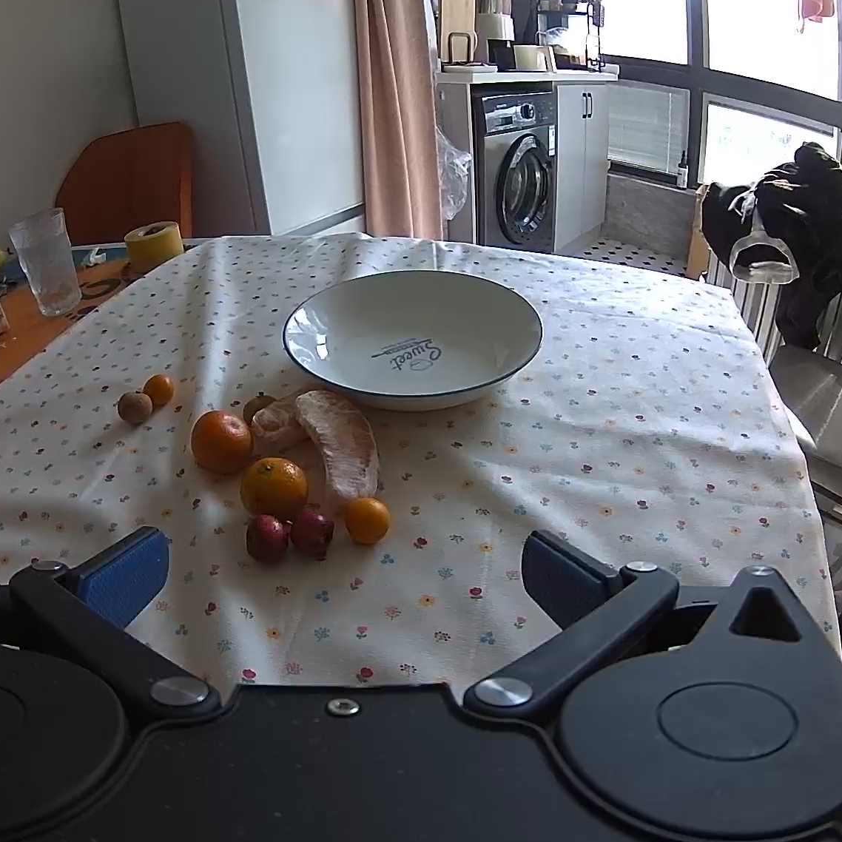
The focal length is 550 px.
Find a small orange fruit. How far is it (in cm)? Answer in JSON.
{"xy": [274, 487], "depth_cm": 31.1}
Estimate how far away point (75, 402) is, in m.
0.456
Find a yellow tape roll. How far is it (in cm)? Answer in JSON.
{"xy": [155, 243], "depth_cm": 70.6}
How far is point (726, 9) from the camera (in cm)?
160.4
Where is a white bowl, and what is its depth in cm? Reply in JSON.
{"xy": [422, 340], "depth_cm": 47.3}
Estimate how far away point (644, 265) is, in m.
2.339
